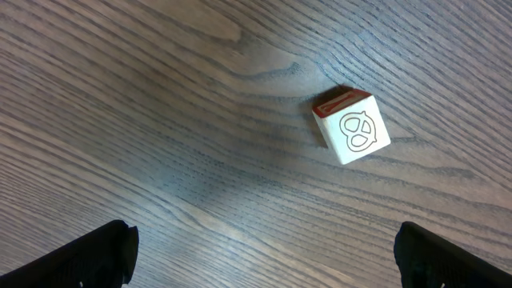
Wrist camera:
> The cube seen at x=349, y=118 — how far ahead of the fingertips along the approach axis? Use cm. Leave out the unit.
6.0
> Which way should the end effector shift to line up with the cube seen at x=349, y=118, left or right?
right
